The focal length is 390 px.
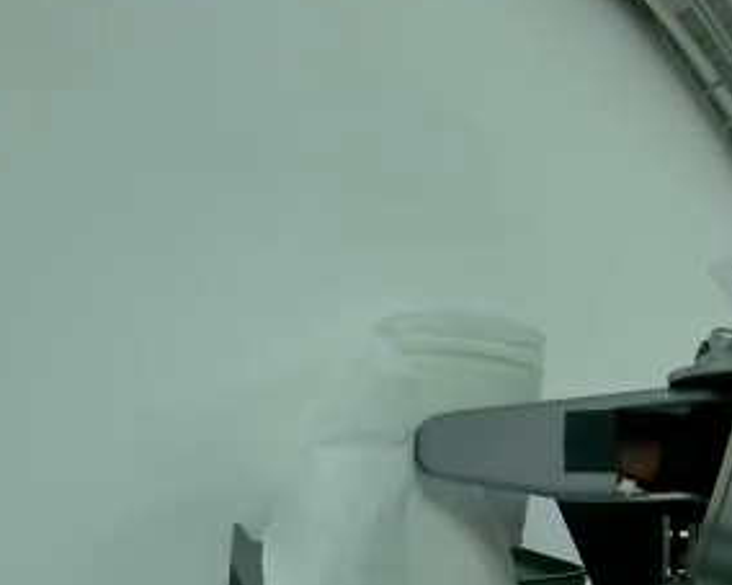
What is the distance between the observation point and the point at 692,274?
0.553 meters

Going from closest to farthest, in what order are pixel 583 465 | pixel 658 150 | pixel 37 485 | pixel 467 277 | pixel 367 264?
pixel 583 465, pixel 37 485, pixel 367 264, pixel 467 277, pixel 658 150

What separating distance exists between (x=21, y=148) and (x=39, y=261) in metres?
0.070

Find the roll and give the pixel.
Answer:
(382, 524)

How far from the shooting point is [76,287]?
0.540 feet

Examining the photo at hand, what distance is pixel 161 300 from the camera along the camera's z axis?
7.18 inches

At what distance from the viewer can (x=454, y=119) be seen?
1.115 feet

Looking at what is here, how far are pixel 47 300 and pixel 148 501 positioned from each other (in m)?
0.109

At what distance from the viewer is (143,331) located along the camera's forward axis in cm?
17.3

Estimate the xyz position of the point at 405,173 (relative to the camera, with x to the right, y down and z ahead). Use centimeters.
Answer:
(2.8, -8.5, 28.9)

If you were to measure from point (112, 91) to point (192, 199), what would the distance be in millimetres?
89

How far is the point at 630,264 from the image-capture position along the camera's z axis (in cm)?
43.0

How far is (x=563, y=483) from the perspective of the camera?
101 mm

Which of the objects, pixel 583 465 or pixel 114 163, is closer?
pixel 583 465

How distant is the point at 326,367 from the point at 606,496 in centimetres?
15.2

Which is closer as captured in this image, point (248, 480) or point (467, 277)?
point (248, 480)

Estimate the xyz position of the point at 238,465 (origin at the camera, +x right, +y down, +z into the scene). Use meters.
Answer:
(-0.064, 0.083, 0.172)

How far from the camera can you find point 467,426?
130 mm
